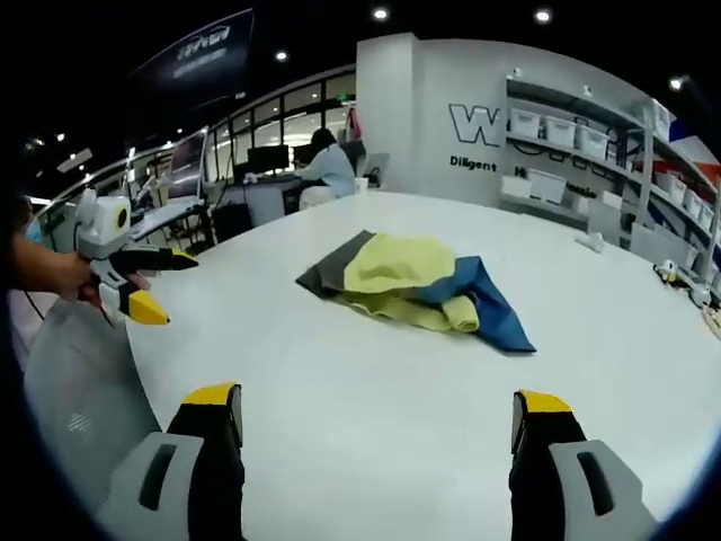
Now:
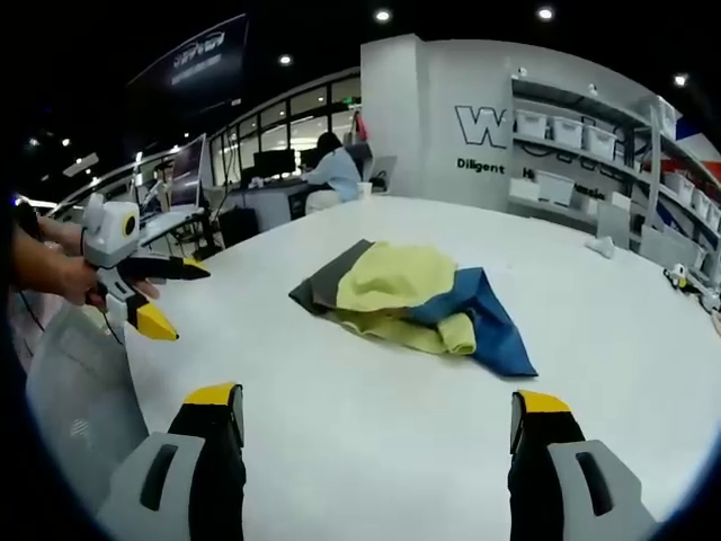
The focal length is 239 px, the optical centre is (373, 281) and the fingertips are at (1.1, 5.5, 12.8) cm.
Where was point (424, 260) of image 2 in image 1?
[426, 249]
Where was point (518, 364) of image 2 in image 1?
[517, 341]
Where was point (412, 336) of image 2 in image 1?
[419, 315]
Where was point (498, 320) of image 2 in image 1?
[496, 303]
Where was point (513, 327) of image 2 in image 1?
[510, 309]
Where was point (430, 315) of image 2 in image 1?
[435, 296]
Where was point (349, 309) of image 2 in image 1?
[358, 291]
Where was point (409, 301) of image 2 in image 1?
[415, 283]
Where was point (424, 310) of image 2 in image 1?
[428, 292]
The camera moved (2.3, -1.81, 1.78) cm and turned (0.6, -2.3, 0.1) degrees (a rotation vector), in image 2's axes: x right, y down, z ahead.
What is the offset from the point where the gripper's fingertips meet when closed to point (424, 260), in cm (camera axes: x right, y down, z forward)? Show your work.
Same point in image 1: (426, 249)
Lens distortion: small
With the camera's turn undone = (426, 249) rotated by (-0.6, 2.3, -0.1) degrees = (436, 251)
Shift in x = 436 - 424 = 12 px
Pixels from centre = 436 - 373 = 63 px
Depth = (focal length * move right - pixels from centre * move ahead) / shift = (239 * 2.3 - 63 * 1.78) / 12 = (549.7 - 112.14) / 12 = 437.56 / 12 = 36.5 cm
Right of the camera = (x - centre x) * depth / focal length = (424 - 373) * 36.5 / 239 = 7.8 cm
Down from the camera = (y - centre y) * depth / focal length = (260 - 281) * 36.5 / 239 = -3.2 cm
Offset = (right, down, depth) - fingertips = (7.8, -3.2, 36.5) - (1.1, 5.5, 12.8) = (6.7, -8.7, 23.7) cm
Between the fingers? no
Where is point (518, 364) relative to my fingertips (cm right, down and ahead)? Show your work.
Same point in image 1: (517, 341)
Lens distortion: too large to triangulate
Depth: about 22.7 cm
Right of the camera: about 16.7 cm
Down from the camera: about 9.6 cm
Offset = (right, down, depth) - fingertips = (16.7, 9.6, 22.7) - (1.1, 5.5, 12.8) = (15.6, 4.1, 9.9) cm
Between the fingers? no
